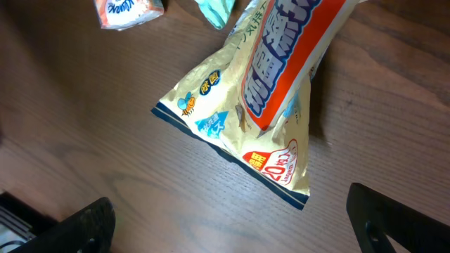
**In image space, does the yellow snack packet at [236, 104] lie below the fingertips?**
no

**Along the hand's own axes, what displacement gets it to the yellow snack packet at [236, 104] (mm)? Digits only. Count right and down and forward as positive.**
8, -26, 59

